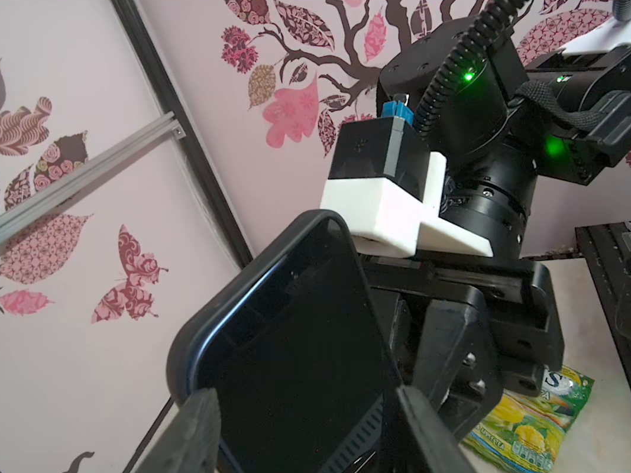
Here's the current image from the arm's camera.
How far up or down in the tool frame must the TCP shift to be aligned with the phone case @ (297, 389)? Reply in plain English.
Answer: Move the gripper 0.8 inches down.
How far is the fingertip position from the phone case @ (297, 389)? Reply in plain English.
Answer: 1.3 inches away.
